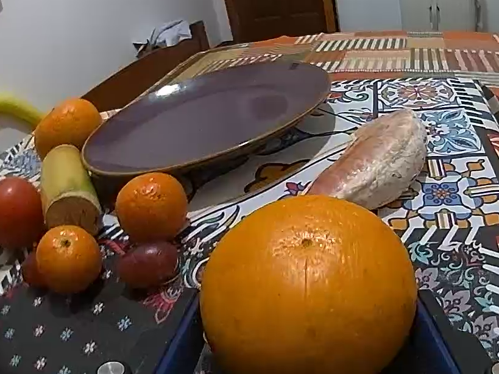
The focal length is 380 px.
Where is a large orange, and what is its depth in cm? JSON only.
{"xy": [309, 285], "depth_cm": 8.6}
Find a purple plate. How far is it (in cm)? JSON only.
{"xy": [208, 118], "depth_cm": 28.5}
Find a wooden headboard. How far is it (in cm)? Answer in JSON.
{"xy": [140, 74], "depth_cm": 105.8}
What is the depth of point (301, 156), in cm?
23.2
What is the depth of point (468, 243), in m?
0.151
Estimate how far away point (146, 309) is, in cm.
14.6
